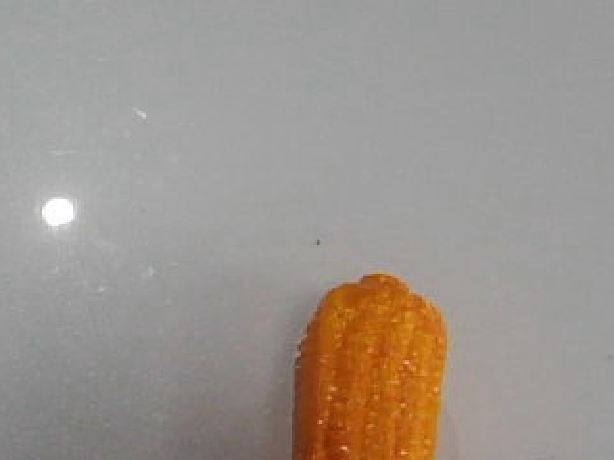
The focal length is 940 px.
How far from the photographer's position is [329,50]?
0.402 m

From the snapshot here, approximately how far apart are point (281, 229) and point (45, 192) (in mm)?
91

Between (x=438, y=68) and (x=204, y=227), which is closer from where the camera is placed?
(x=204, y=227)

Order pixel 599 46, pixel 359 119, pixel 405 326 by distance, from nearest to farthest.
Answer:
pixel 405 326 → pixel 359 119 → pixel 599 46

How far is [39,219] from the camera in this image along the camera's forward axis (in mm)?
349

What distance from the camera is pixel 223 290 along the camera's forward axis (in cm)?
34.2

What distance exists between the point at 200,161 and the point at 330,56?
7.6 centimetres

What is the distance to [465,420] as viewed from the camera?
32.6 cm

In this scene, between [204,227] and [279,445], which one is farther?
[204,227]

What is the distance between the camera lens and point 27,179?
35.8 centimetres

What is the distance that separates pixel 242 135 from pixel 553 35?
0.141 m

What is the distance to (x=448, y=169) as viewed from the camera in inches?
14.86

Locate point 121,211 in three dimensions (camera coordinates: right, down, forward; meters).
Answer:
(-0.070, -0.007, 0.354)

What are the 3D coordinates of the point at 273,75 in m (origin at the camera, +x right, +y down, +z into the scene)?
(-0.014, -0.063, 0.393)

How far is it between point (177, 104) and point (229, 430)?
138 mm

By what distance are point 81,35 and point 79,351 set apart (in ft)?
0.471

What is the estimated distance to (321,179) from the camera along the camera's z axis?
1.214 ft

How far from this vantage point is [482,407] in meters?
0.329

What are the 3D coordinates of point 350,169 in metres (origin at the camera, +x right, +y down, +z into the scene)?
(0.017, -0.023, 0.373)

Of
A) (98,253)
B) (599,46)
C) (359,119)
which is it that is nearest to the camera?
(98,253)

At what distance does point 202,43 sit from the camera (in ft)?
1.308

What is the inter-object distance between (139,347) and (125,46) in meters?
0.136
